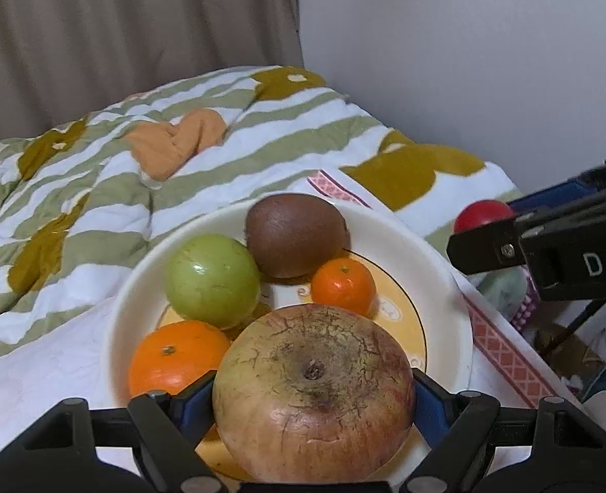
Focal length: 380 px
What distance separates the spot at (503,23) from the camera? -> approx. 540 mm
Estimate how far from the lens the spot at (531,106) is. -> approx. 576 mm
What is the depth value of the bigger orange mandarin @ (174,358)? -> approx. 163 mm
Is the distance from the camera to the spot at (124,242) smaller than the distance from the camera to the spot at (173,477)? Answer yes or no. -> no
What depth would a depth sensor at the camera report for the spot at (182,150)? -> approx. 724 mm
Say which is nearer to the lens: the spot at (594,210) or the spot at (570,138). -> the spot at (594,210)
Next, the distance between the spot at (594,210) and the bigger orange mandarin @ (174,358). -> approx. 168 mm
